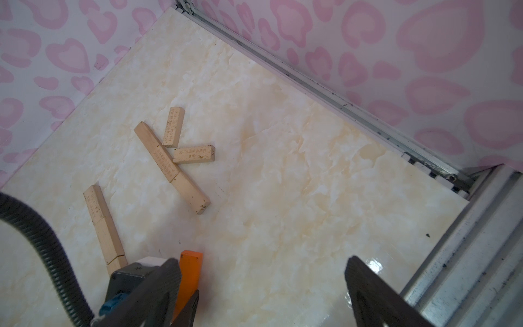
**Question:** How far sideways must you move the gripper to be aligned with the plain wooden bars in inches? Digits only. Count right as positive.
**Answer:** -11

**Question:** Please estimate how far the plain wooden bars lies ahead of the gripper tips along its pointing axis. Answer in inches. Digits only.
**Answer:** 7

